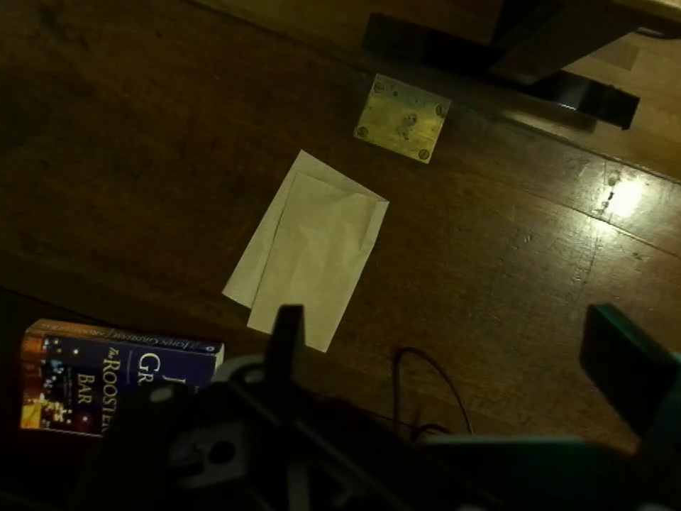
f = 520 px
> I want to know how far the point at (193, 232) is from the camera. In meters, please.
0.532 meters
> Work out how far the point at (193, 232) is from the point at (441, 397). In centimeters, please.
31.0 centimeters
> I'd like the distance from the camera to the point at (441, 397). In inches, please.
21.6 inches
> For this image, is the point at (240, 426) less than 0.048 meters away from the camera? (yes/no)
no
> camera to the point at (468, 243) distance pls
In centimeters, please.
52.9 centimeters
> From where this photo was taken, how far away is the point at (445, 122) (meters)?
0.516 meters
